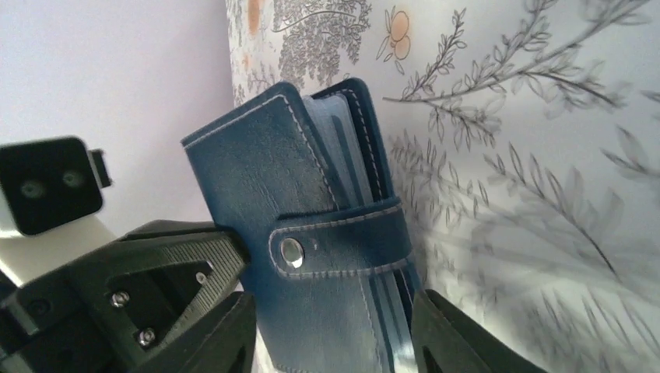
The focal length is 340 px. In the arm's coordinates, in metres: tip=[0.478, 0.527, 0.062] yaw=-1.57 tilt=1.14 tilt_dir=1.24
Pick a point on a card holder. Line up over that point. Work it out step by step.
Card holder: at (331, 279)
Going straight down, the gripper lands at: (382, 297)
Gap right in the image ≈ -0.014 m
Gap up in the image ≈ 0.002 m
Image right, in the arm's axes = (cos(yaw), sin(yaw)) = (cos(-1.57), sin(-1.57)) = (0.001, -1.000)
Image up, in the arm's axes = (-sin(yaw), cos(yaw)) = (1.000, 0.001)
Move = gap right × image right + gap up × image up = -0.014 × (0.001, -1.000) + 0.002 × (1.000, 0.001) = (0.002, 0.014) m
New position = tip + move = (0.478, 0.527) + (0.002, 0.014) = (0.480, 0.541) m
Distance to move = √(0.002² + 0.014²) = 0.014 m
Lined up to begin with (within 0.02 m)? 0.014 < 0.02, so yes
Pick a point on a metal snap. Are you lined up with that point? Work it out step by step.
Metal snap: at (292, 252)
Going straight down, the gripper lands at: (382, 297)
Gap right in the image ≈ -0.026 m
Gap up in the image ≈ 0.009 m
Image right, in the arm's axes = (cos(yaw), sin(yaw)) = (cos(-1.57), sin(-1.57)) = (0.001, -1.000)
Image up, in the arm's axes = (-sin(yaw), cos(yaw)) = (1.000, 0.001)
Move = gap right × image right + gap up × image up = -0.026 × (0.001, -1.000) + 0.009 × (1.000, 0.001) = (0.009, 0.026) m
New position = tip + move = (0.478, 0.527) + (0.009, 0.026) = (0.487, 0.553) m
Distance to move = √(0.009² + 0.026²) = 0.028 m
Lined up (within 0.02 m)? 0.028 ≥ 0.02, so no
